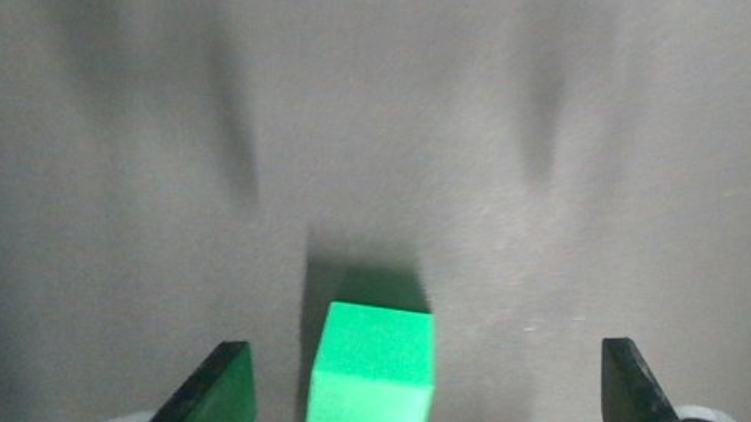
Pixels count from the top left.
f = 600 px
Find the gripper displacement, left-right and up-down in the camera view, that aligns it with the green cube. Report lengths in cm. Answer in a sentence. Along its own axes, the gripper should go toward the green cube by 1.7 cm left and 0.4 cm down.
